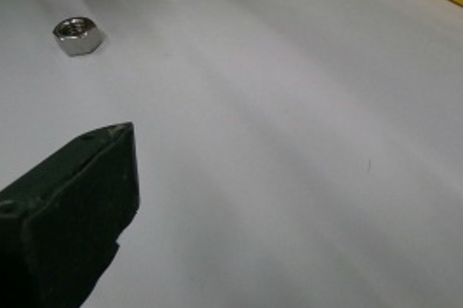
gripper opening for the loose nut at (75, 35) (millimetres): 23
